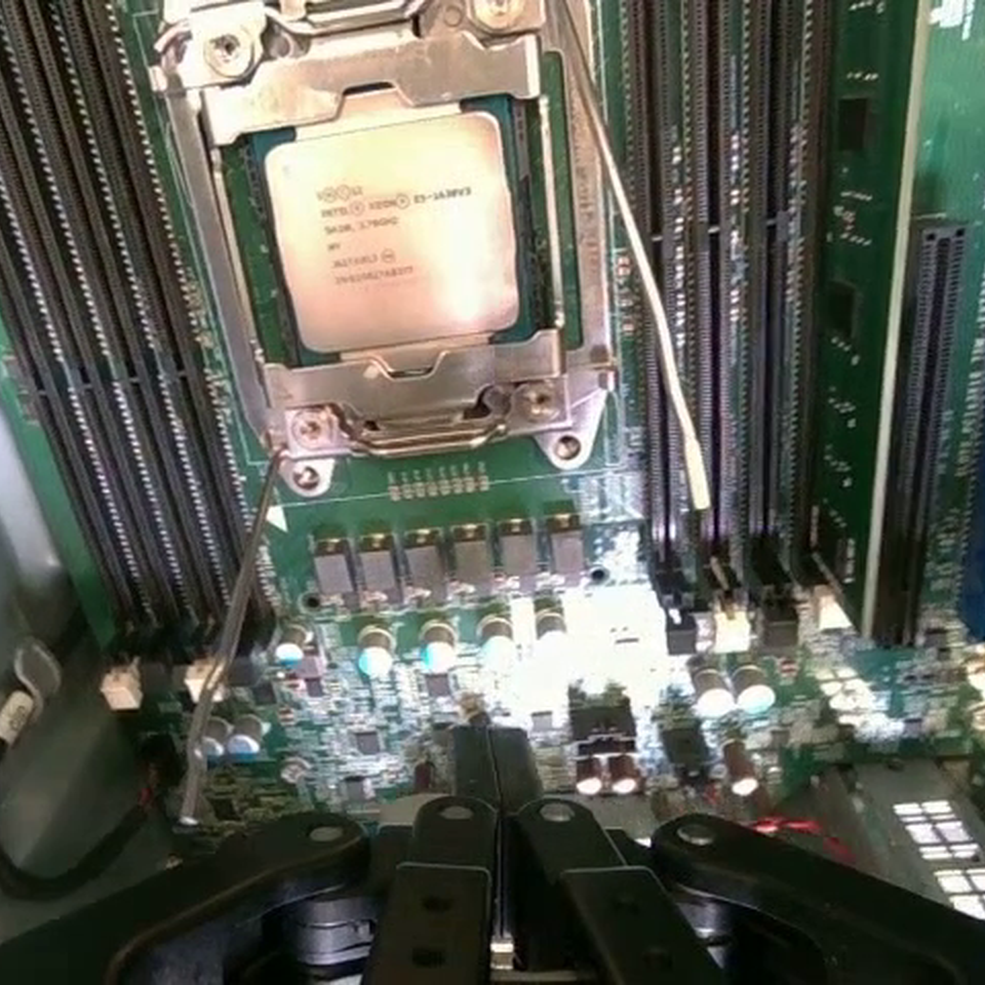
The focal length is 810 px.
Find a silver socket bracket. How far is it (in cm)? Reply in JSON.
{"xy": [390, 401], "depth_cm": 16.2}
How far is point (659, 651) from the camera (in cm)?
19.3
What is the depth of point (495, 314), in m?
0.15
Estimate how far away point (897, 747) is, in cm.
20.2
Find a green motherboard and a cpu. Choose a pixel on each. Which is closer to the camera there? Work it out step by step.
Green motherboard: pixel (450, 616), depth ≈ 19.2 cm
Cpu: pixel (395, 220), depth ≈ 14.6 cm
Comparison: 14.6 < 19.2
Closer to the camera: cpu
